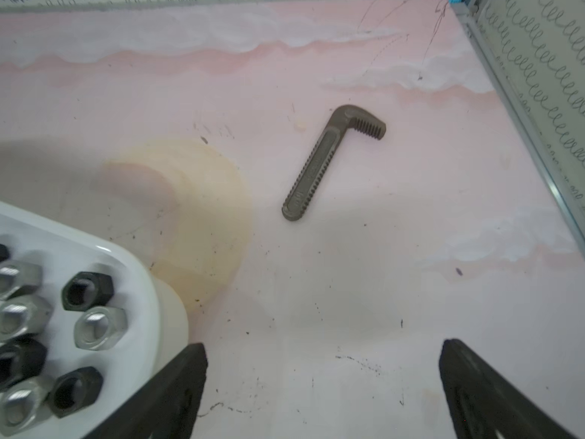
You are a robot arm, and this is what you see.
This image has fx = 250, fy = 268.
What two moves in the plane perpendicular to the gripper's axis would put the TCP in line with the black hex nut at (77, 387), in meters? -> It's 0.148 meters to the left and 0.069 meters down in the gripper's frame.
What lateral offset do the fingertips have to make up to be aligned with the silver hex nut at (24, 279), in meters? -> Probably 0.203 meters to the left.
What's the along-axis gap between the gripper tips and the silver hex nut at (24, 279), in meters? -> I'd say 0.071 meters.
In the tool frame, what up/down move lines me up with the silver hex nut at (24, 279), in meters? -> Move the gripper 0.027 meters down.
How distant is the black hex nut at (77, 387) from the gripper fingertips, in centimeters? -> Distance is 16.6 centimeters.
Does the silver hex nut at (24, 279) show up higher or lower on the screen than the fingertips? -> The silver hex nut at (24, 279) is higher in the image.
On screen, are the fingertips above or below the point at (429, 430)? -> The fingertips appear above the point at (429, 430) in the picture.
